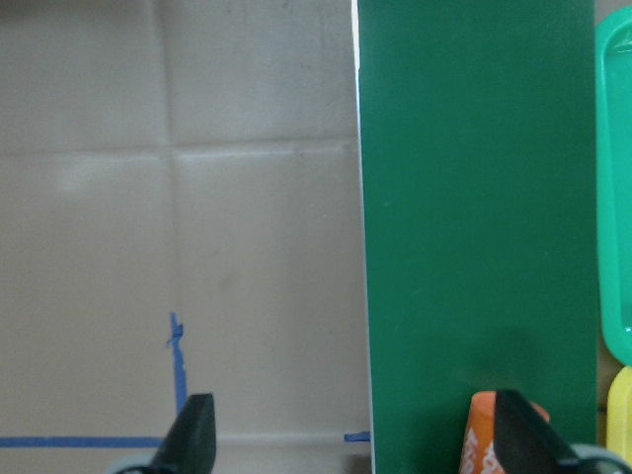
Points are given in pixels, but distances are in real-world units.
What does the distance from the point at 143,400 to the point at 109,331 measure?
0.067 metres

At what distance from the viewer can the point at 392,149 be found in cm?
29.2

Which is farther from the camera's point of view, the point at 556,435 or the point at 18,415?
the point at 18,415

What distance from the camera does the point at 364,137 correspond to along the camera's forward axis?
0.292 m

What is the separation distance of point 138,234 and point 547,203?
0.311m

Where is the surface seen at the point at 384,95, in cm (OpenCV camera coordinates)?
(4.0, -8.8, 29.0)

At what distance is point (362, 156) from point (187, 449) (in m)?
0.215

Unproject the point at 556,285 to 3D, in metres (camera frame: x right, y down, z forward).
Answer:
(0.152, 0.034, 0.294)

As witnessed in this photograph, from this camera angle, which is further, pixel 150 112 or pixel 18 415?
pixel 18 415

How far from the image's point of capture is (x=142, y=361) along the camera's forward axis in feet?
1.277

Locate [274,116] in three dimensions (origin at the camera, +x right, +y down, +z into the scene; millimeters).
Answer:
(-38, -95, 366)

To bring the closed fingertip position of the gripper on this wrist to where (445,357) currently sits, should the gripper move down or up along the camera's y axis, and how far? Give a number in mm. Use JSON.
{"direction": "down", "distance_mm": 22}

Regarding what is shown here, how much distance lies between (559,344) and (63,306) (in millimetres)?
387

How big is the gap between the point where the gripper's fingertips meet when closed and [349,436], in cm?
25.0

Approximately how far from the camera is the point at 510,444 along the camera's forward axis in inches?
5.25

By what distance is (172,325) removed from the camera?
1.264ft

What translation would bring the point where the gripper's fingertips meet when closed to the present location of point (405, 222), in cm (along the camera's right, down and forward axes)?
(4.3, -6.7, 13.6)

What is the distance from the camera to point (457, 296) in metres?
0.298

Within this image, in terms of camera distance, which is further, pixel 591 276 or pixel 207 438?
pixel 591 276

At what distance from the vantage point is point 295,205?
371mm

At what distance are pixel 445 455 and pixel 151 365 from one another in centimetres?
24.6

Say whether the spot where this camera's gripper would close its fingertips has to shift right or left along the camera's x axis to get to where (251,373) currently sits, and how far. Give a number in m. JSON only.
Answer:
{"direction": "left", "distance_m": 0.070}

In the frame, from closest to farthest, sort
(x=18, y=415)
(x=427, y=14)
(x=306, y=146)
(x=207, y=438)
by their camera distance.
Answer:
(x=207, y=438) < (x=427, y=14) < (x=306, y=146) < (x=18, y=415)

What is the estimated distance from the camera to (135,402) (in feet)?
1.287

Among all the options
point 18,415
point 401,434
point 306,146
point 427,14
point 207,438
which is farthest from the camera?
point 18,415

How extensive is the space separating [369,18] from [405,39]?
0.026m

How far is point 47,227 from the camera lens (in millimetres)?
385
